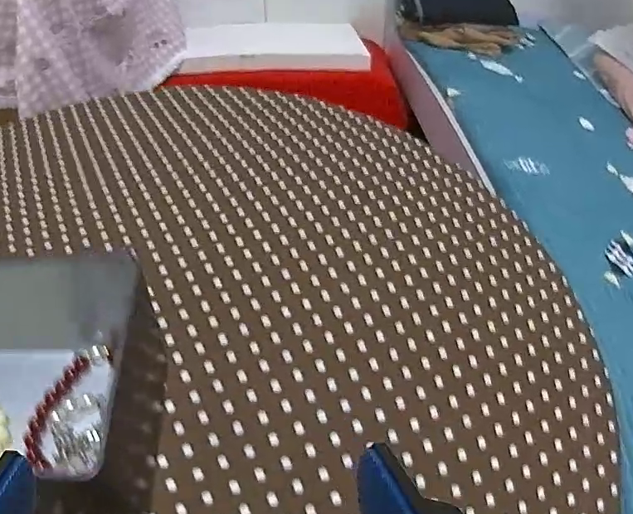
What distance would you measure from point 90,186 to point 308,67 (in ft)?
3.73

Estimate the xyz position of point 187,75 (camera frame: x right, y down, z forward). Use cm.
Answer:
(-33.0, -50.6, 132.1)

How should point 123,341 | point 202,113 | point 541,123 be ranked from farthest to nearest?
point 541,123 → point 202,113 → point 123,341

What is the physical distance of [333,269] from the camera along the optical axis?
0.29 meters

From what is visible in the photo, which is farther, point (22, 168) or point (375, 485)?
point (22, 168)

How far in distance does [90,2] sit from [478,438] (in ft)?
3.59

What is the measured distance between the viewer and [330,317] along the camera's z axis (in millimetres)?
263

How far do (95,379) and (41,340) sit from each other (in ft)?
0.12

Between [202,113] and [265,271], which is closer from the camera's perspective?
[265,271]

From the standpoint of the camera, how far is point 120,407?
151 mm

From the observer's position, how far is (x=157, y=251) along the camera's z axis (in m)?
0.29

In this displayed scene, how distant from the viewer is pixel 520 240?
1.046 feet

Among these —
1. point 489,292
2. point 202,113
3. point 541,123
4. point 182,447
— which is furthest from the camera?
point 541,123

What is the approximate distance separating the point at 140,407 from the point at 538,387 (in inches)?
7.56

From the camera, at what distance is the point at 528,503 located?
0.640 ft

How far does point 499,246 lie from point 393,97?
117.2cm

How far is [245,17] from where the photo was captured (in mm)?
1538

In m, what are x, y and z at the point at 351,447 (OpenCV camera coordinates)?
(0.017, 0.081, 0.211)

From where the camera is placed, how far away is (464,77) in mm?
1213

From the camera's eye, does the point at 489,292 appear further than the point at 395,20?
No

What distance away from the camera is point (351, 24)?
1592 millimetres

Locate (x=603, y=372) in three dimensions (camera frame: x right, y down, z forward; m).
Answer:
(0.164, 0.055, 0.249)

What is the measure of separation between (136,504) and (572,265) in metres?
0.77
